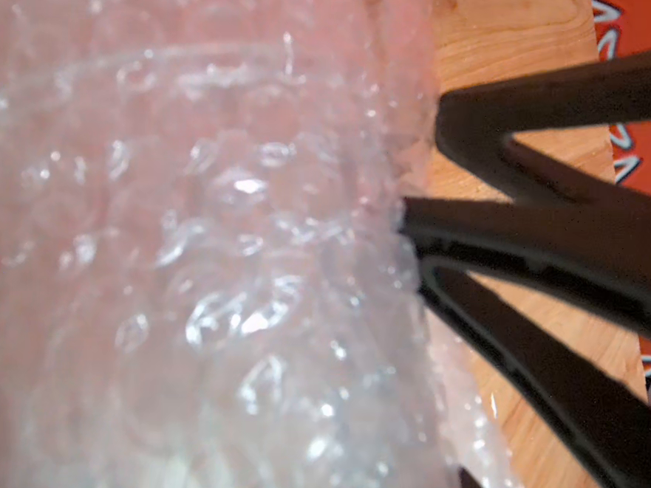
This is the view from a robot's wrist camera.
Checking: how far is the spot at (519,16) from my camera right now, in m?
Somewhere near 0.323 metres.

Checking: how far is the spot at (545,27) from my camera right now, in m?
Somewhere near 0.358 metres.

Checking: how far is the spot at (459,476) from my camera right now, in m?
Somewhere near 0.098 metres.

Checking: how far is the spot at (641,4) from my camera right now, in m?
Somewhere near 0.505 metres.

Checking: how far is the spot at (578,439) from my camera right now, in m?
Somewhere near 0.100 metres.

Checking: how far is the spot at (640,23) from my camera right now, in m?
Somewhere near 0.511 metres.

